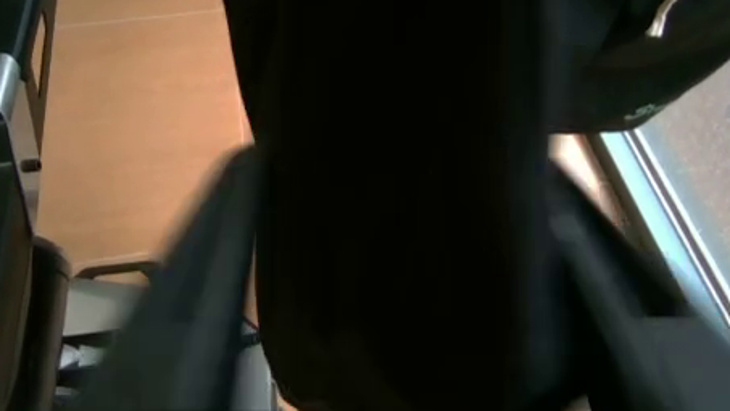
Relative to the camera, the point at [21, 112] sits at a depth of 0.38 meters.
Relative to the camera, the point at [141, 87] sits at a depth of 1.44 meters.
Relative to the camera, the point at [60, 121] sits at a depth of 1.37 meters.
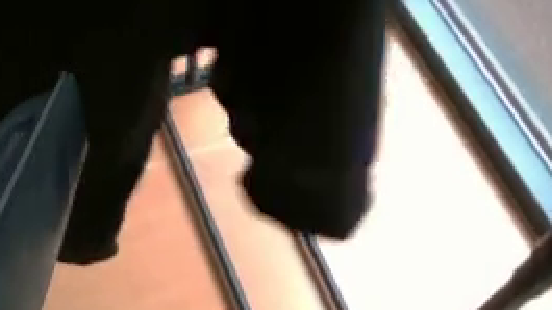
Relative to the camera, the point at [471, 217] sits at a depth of 1.31 meters.
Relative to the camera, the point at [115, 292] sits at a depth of 1.18 meters.
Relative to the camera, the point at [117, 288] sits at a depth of 1.19 meters.
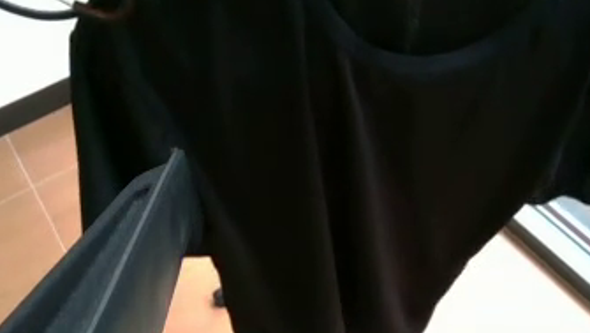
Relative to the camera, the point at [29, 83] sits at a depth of 1.83 meters.
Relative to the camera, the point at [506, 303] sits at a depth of 1.26 meters.
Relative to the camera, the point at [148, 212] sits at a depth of 0.13 meters.
